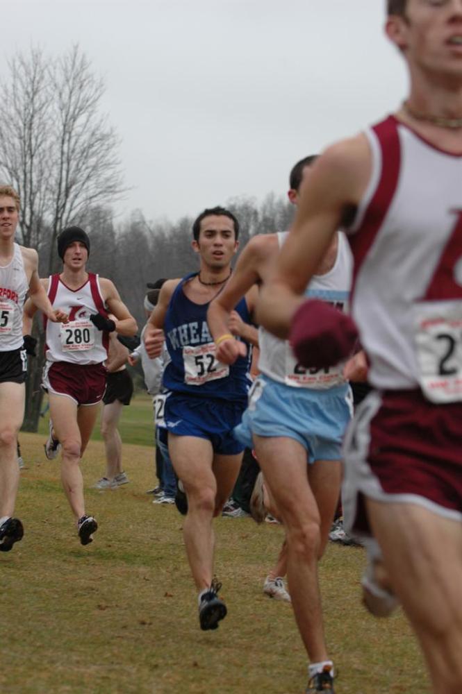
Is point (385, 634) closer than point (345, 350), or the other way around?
point (345, 350)

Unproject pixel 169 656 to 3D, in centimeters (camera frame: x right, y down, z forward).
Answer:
(-30, 154, 1233)

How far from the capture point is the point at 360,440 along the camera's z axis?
6789 millimetres

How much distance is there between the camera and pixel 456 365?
258 inches

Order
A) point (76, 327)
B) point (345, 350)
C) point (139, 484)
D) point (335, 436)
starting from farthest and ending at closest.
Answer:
point (139, 484), point (76, 327), point (335, 436), point (345, 350)

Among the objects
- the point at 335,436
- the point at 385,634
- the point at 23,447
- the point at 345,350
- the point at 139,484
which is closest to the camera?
the point at 345,350

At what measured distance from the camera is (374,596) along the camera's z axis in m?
7.30

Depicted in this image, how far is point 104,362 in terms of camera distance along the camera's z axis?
70.2 ft

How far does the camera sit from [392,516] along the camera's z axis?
6.43m

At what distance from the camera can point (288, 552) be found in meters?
11.2

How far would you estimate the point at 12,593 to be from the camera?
50.8ft

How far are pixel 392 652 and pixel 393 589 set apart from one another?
647 centimetres

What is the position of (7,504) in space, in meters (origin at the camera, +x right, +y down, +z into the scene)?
(-1.59, 1.13, 17.70)

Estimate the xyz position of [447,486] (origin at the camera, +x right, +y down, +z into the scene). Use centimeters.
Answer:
(57, 37, 649)

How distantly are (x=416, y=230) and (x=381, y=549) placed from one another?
2.79 ft

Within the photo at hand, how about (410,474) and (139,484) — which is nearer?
(410,474)

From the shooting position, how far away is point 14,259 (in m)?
18.8

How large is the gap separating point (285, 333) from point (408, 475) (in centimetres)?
56

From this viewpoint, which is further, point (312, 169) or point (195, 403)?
point (195, 403)

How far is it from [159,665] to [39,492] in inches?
642

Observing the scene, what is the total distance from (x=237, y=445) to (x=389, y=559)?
8.14 metres

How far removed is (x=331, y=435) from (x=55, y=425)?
8213 mm

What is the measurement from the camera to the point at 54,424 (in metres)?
19.9
